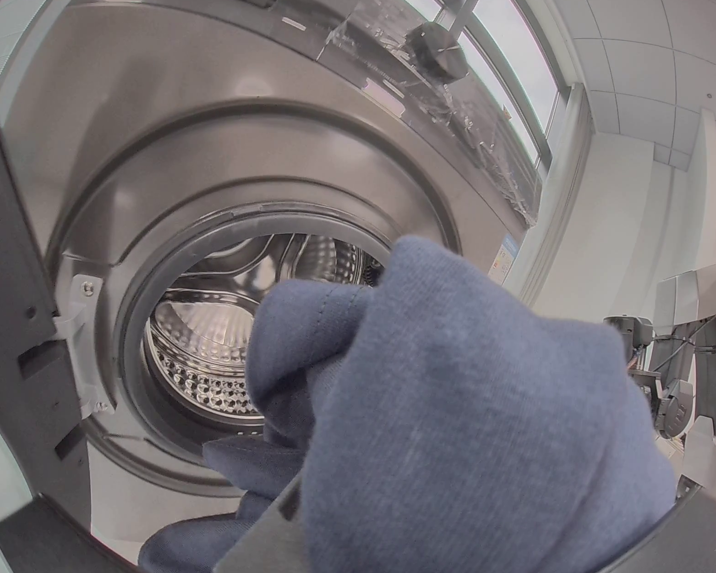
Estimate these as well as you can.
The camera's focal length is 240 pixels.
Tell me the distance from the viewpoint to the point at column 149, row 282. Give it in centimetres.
13.2 cm

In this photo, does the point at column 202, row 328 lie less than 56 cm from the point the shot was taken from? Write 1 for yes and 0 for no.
1

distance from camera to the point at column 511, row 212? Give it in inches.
11.2 in

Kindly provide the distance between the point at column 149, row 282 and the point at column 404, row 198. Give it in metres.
0.215 m

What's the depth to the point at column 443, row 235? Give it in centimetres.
24.9 cm

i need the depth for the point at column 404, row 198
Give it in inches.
8.3 in

